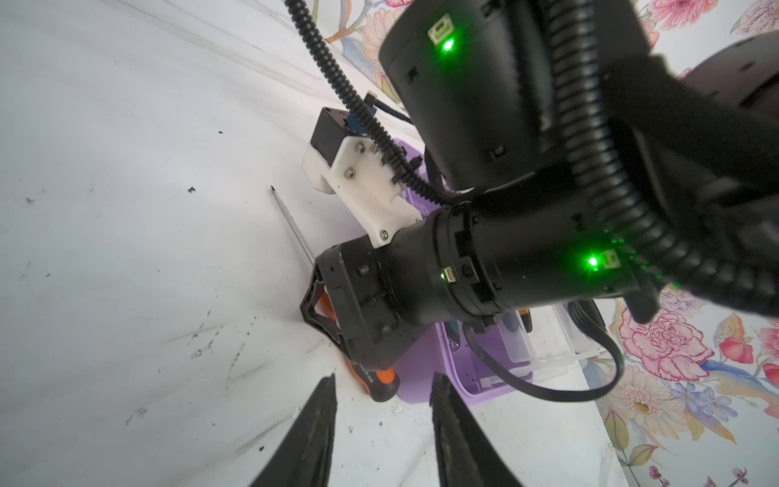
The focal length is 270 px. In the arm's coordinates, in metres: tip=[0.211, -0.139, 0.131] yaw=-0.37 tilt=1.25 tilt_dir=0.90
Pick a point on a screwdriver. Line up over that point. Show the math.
Screwdriver: pixel (379, 382)
Going straight down, the gripper lands at: (248, 429)
Gap right in the picture ≈ 0.083 m
Gap up in the picture ≈ 0.031 m
Picture right, in the arm's axes = (cos(yaw), sin(yaw)) = (cos(-0.37), sin(-0.37)) = (0.932, -0.362)
Picture up, in the arm's axes = (-sin(yaw), cos(yaw)) = (0.362, 0.932)
Move = gap right × picture right + gap up × picture up = 0.083 × (0.932, -0.362) + 0.031 × (0.362, 0.932) = (0.089, -0.001) m
Target = tip + move = (0.211, -0.139) + (0.089, -0.001) = (0.300, -0.140) m
Length of the move = √(0.089² + (-0.001)²) = 0.089 m
Lined up already (within 0.02 m)? 0.089 ≥ 0.02, so no
